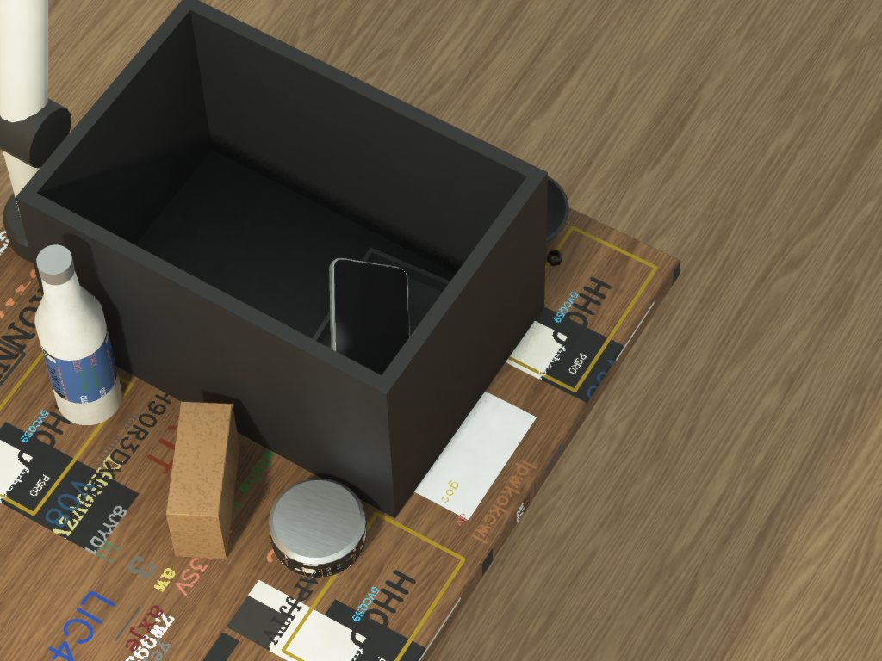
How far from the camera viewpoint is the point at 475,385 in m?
2.45

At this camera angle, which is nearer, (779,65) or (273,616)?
(273,616)

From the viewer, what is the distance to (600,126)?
12.070ft

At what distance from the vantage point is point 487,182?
2.39 metres

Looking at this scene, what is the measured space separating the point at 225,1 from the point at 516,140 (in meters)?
0.47

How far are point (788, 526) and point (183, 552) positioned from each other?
1.16 m

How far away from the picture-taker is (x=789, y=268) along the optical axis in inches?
139.90

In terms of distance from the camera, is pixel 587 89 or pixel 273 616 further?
pixel 587 89

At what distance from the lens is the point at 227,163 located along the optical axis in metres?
2.62

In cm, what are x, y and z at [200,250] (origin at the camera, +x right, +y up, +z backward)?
(-22.8, 7.6, -257.2)

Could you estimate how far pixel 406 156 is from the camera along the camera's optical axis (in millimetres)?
2433

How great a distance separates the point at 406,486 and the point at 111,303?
0.31 m

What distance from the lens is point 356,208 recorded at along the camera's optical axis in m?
2.56

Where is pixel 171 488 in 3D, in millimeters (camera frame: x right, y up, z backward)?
(-233, -137, -2349)

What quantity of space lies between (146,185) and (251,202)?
0.11 metres

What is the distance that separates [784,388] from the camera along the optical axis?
3.46 metres

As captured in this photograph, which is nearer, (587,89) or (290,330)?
(290,330)
